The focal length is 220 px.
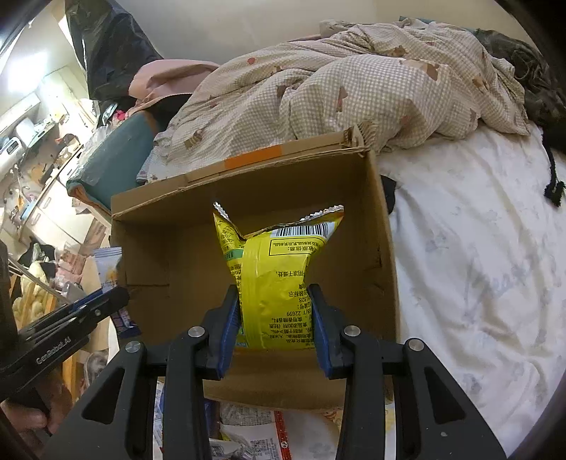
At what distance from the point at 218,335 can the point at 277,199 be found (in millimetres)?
159

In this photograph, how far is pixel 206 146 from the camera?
50.6cm

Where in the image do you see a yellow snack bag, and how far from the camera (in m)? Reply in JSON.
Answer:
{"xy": [276, 269], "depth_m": 0.102}

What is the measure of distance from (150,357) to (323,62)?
55.2 cm

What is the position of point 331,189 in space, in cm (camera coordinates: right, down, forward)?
(5.4, -4.3, 19.7)

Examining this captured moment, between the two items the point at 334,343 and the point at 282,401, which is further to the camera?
the point at 282,401

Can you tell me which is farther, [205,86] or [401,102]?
[205,86]

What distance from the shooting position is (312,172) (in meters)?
0.163

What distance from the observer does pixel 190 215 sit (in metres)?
0.238

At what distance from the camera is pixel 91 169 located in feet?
1.306

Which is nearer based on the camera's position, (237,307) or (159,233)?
(237,307)

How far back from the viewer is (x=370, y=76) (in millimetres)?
248

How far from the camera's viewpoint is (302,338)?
95mm

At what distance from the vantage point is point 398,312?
113 millimetres

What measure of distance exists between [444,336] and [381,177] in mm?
227

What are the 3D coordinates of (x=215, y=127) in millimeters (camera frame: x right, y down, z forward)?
(-145, -270, 485)

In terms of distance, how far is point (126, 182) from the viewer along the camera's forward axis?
1.742ft
